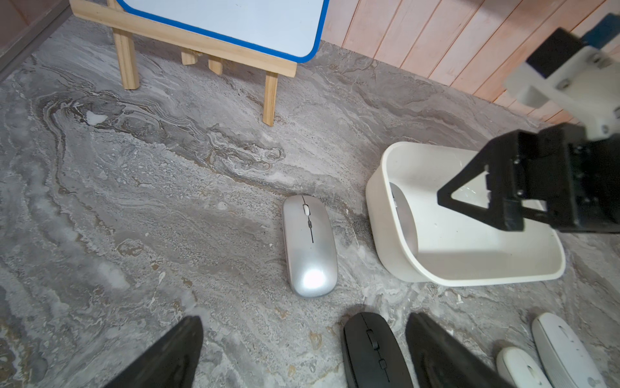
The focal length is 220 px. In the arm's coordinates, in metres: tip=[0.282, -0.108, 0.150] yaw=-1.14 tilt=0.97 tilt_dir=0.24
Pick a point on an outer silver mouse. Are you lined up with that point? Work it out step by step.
Outer silver mouse: at (308, 236)
Spot straight below the gripper: (268, 320)
Gap right in the image: about 0.035 m
Gap up in the image: about 0.074 m
Image right, in the arm's axes = (cos(yaw), sin(yaw)) = (cos(-1.14), sin(-1.14)) = (0.418, -0.909)
Image up, in the arm's axes = (-sin(yaw), cos(yaw)) = (0.909, 0.418)
Move = gap right * image right + gap up * image up = 0.035 * (0.418, -0.909) + 0.074 * (0.909, 0.418) = (0.082, -0.001) m
Goal = tip + move = (0.282, -0.108) + (0.082, -0.001) = (0.364, -0.109) m
Distance to move = sqrt(0.082^2 + (-0.001)^2) = 0.082 m
Lined up (within 0.02 m)? 0.082 >= 0.02, so no
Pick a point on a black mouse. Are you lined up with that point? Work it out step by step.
Black mouse: at (375, 367)
Spot straight below the gripper: (268, 320)
Gap right in the image: about 0.097 m
Gap up in the image: about -0.036 m
Image right, in the arm's axes = (cos(yaw), sin(yaw)) = (cos(-1.14), sin(-1.14)) = (0.418, -0.909)
Image up, in the arm's axes = (-sin(yaw), cos(yaw)) = (0.909, 0.418)
Move = gap right * image right + gap up * image up = 0.097 * (0.418, -0.909) + (-0.036) * (0.909, 0.418) = (0.008, -0.103) m
Goal = tip + move = (0.282, -0.108) + (0.008, -0.103) = (0.290, -0.211) m
Distance to move = sqrt(0.008^2 + (-0.103)^2) = 0.103 m
Lined up (within 0.02 m)? 0.103 >= 0.02, so no
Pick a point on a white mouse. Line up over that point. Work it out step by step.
White mouse: at (560, 344)
Spot straight below the gripper: (268, 320)
Gap right in the image: about 0.390 m
Gap up in the image: about -0.028 m
Image right, in the arm's axes = (cos(yaw), sin(yaw)) = (cos(-1.14), sin(-1.14)) = (0.418, -0.909)
Image up, in the arm's axes = (-sin(yaw), cos(yaw)) = (0.909, 0.418)
Move = gap right * image right + gap up * image up = 0.390 * (0.418, -0.909) + (-0.028) * (0.909, 0.418) = (0.138, -0.366) m
Goal = tip + move = (0.282, -0.108) + (0.138, -0.366) = (0.420, -0.474) m
Distance to move = sqrt(0.138^2 + (-0.366)^2) = 0.391 m
Lined up before moving (within 0.02 m)? 0.391 >= 0.02, so no
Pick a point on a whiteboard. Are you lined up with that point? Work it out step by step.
Whiteboard: at (276, 27)
Spot straight below the gripper: (268, 320)
Gap right in the image: about -0.023 m (measured in the arm's xy plane; from this camera angle, the point appears right of the landing spot)
Gap up in the image: about 0.259 m
Image right, in the arm's axes = (cos(yaw), sin(yaw)) = (cos(-1.14), sin(-1.14)) = (0.418, -0.909)
Image up, in the arm's axes = (-sin(yaw), cos(yaw)) = (0.909, 0.418)
Move = gap right * image right + gap up * image up = -0.023 * (0.418, -0.909) + 0.259 * (0.909, 0.418) = (0.226, 0.129) m
Goal = tip + move = (0.282, -0.108) + (0.226, 0.129) = (0.508, 0.021) m
Distance to move = sqrt(0.226^2 + 0.129^2) = 0.260 m
Lined up (within 0.02 m)? 0.260 >= 0.02, so no
